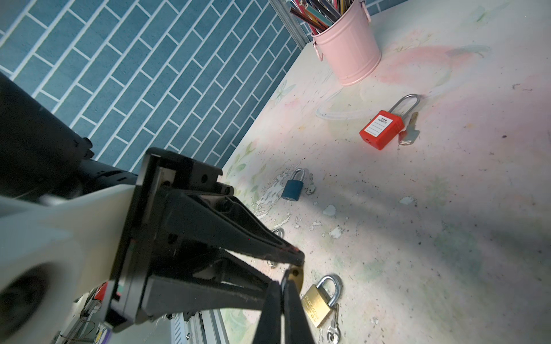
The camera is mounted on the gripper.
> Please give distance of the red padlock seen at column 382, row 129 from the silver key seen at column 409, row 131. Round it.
4cm.
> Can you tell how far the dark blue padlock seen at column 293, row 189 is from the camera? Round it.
36cm.
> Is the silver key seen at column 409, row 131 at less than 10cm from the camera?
No.
